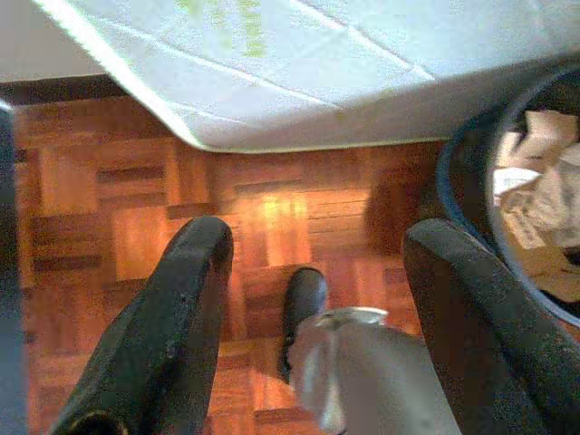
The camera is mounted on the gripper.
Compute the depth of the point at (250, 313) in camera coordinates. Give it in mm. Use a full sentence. Seen from the camera, the point at (250, 313) lies at a depth of 651 mm.
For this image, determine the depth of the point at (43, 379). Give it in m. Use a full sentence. The depth of the point at (43, 379) is 0.643 m.
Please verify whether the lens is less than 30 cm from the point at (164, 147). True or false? false
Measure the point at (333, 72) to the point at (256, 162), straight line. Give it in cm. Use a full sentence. The segment joining the point at (333, 72) and the point at (256, 162) has a length of 31.9 cm.
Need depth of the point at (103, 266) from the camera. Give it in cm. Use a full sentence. Along the camera's viewing axis, the point at (103, 266) is 65.7 cm out.
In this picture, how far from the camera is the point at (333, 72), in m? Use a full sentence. Along the camera's viewing axis, the point at (333, 72) is 0.368 m out.
